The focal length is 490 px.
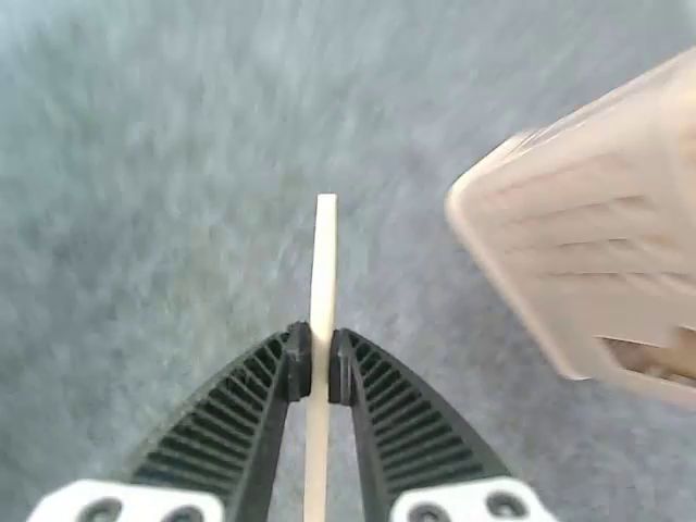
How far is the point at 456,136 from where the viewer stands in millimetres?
298

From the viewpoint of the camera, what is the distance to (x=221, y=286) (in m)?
0.27

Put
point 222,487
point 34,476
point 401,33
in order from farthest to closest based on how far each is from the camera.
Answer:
1. point 401,33
2. point 34,476
3. point 222,487

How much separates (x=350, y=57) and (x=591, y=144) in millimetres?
169

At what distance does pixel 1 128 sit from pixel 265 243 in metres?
0.14

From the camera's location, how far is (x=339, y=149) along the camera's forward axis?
28.2cm

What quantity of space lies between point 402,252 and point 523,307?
74 millimetres

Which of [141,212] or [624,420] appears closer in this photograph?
[141,212]

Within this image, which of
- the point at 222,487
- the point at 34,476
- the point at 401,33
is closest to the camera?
the point at 222,487

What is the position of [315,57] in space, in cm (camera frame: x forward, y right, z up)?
(28.0, -2.5, 11.6)

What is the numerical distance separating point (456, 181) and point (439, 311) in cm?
7.9

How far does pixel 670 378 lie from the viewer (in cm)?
21.1

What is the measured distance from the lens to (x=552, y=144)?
0.18 m

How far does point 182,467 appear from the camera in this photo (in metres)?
0.08

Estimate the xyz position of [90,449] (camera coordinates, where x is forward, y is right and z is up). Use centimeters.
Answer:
(24.8, -13.5, -9.5)

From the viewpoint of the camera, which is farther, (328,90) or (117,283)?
(328,90)

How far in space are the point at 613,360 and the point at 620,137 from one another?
0.13 m

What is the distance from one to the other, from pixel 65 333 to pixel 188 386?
0.217ft

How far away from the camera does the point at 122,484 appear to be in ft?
0.25

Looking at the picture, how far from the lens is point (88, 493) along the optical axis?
0.235 ft

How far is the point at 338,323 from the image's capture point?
0.28m

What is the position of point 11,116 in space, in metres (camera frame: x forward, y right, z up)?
(0.247, -0.176, 0.073)

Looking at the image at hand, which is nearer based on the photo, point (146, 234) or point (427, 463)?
point (427, 463)
